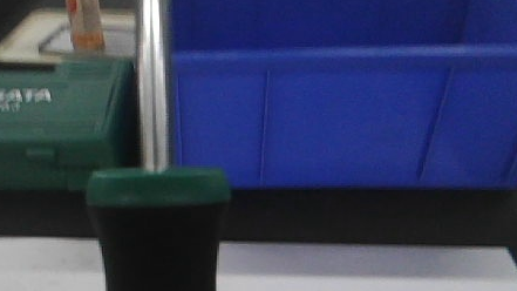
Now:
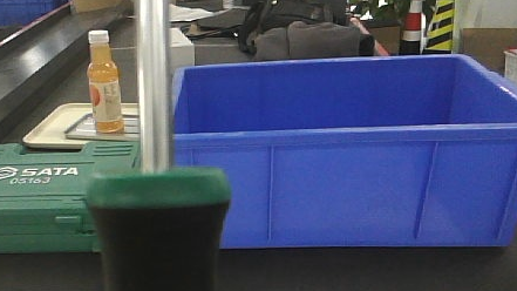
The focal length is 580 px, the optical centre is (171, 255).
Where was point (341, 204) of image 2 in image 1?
[341, 141]
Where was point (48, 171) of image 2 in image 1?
[18, 97]
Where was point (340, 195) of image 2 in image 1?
[341, 131]
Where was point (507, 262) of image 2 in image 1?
[514, 205]
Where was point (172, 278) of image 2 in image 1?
moved
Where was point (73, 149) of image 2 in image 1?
[46, 68]
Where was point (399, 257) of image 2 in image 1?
[400, 198]
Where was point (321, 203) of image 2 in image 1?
[320, 140]
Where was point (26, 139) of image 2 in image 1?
out of view
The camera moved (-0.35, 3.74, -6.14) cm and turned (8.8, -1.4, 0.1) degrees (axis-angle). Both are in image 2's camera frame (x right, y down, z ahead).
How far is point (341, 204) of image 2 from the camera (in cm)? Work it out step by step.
In image 1: (341, 141)
Lens distortion: small
With the camera's turn undone = (341, 141) rotated by (-8.8, 1.4, -0.1) degrees = (353, 231)
Shift in y = 231 - 204 = 27 px
Pixels from centre = 231 - 255 = -24 px
Depth = (focal length · move down - pixels from centre · move ahead) / shift = (580 · 3.74 - (-24) · (-6.14)) / 27 = (2169.2 - 147.36) / 27 = 2021.84 / 27 = 74.9 cm
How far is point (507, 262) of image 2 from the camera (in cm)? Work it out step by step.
In image 1: (514, 205)
Lens distortion: small
With the camera's turn undone = (514, 205) rotated by (-8.8, 1.4, -0.1) degrees = (533, 294)
Shift in y = 294 - 262 = 32 px
Pixels from centre = 294 - 255 = 39 px
Depth = (focal length · move down - pixels from centre · move ahead) / shift = (580 · 3.74 - 39 · (-6.14)) / 32 = (2169.2 - (-239.46)) / 32 = 2408.66 / 32 = 75.3 cm
